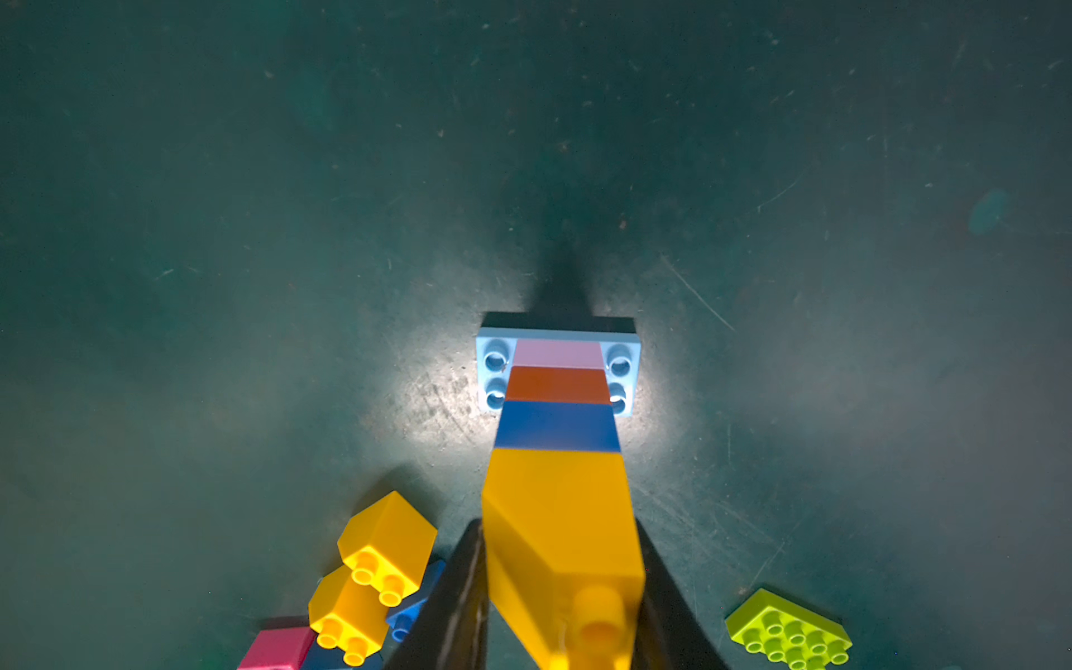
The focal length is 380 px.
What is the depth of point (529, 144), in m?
0.124
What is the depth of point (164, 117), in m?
0.122
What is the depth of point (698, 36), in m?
0.113
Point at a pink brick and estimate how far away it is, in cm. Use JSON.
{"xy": [537, 352], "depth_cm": 13.7}
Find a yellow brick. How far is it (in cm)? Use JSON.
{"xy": [388, 538], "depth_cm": 16.9}
